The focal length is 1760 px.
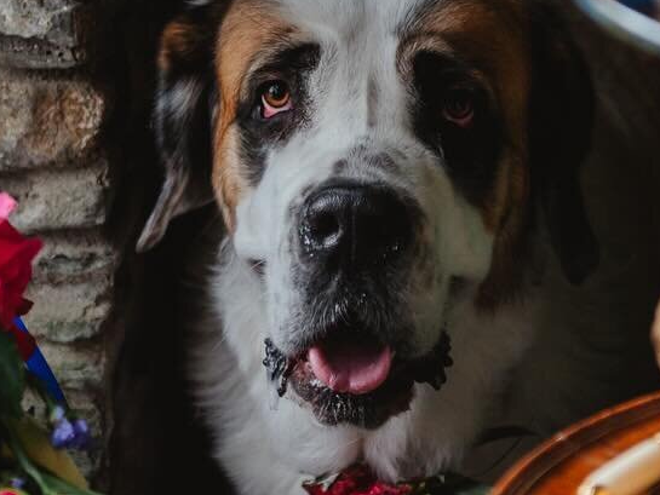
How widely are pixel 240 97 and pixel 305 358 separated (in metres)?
0.27

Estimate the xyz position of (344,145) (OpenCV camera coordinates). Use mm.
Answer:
(13, -90, 1552)

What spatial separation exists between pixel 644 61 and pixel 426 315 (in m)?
0.65

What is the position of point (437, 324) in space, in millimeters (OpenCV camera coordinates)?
(95, 68, 1573)

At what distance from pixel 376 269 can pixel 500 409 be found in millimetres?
339

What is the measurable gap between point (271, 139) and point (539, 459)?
0.61 meters

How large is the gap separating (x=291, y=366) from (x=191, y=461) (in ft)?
1.61

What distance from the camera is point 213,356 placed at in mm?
1875

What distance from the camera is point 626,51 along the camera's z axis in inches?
80.9

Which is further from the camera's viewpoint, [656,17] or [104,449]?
[104,449]

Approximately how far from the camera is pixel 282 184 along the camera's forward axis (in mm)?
1576

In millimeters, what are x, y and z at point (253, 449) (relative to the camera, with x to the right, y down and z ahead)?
(-80, 211, 1852)

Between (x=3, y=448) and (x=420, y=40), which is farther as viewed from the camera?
(x=420, y=40)

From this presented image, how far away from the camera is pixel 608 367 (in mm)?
1850

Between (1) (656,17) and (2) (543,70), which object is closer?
(1) (656,17)

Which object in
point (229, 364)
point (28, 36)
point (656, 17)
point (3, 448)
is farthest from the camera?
point (229, 364)

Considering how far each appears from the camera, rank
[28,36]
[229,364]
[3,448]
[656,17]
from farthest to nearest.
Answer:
[229,364] > [28,36] > [3,448] > [656,17]

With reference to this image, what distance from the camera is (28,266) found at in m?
1.21

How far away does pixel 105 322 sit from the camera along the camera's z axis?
5.32 feet

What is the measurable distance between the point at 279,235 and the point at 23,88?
26 centimetres

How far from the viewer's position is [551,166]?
1.75m

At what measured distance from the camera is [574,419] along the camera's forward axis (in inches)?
71.4

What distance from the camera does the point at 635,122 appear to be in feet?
6.51
